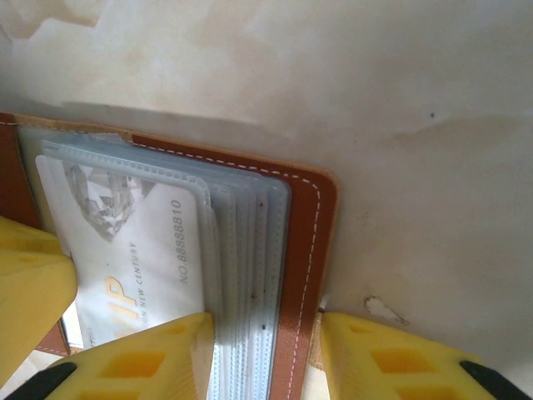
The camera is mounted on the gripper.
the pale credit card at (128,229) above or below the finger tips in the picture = above
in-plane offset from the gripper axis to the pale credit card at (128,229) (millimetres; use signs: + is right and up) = -38, 28
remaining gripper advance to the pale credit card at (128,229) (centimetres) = 0.8
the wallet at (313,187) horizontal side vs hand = right
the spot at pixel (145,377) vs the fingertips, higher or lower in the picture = lower
